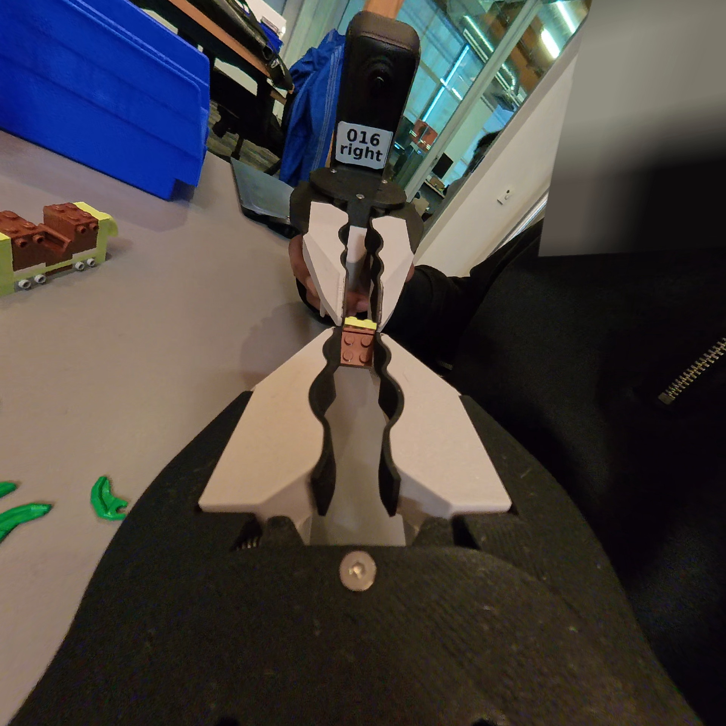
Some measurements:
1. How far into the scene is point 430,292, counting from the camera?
342 millimeters
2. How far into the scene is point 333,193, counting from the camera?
209 millimeters
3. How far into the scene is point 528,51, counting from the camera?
3508 millimeters
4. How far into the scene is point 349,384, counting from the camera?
260 millimeters
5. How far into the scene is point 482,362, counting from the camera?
259 millimeters
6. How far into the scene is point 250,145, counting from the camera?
2940 millimeters
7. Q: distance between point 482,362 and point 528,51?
5168 millimeters
